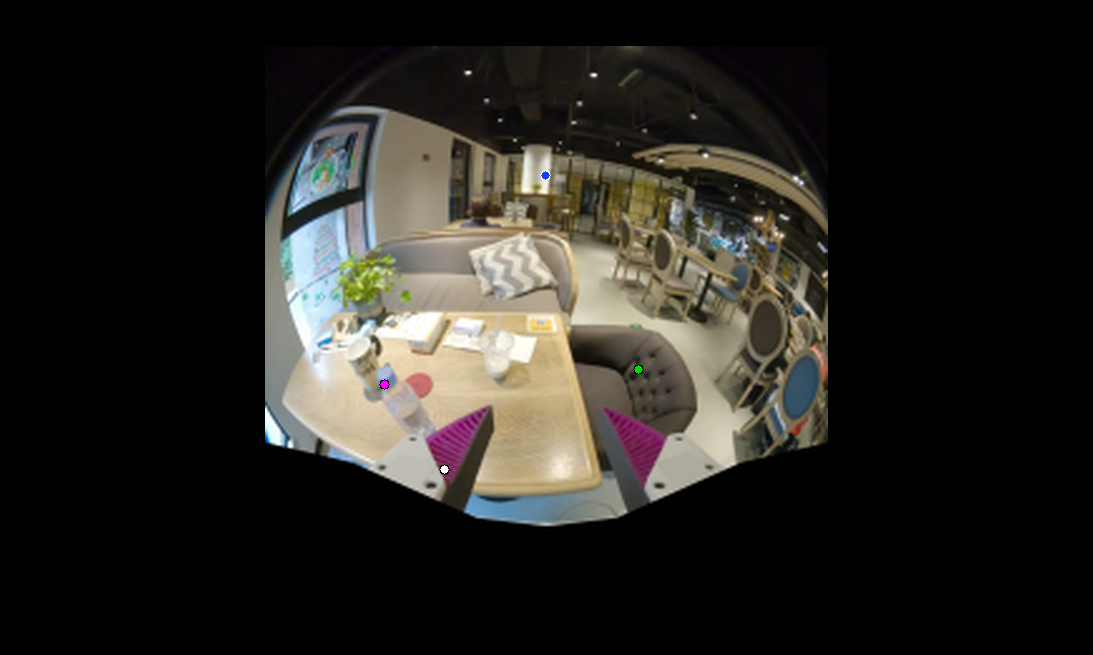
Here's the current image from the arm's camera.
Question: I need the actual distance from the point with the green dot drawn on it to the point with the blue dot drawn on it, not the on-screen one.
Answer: I get 5089 mm.

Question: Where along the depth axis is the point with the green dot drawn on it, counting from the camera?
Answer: Maybe 886 mm.

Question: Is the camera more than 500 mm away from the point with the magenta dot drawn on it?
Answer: No

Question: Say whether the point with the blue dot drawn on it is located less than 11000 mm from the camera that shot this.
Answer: Yes

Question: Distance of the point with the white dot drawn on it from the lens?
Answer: Close to 72 mm.

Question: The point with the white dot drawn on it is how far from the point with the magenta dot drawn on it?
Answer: 286 mm or so.

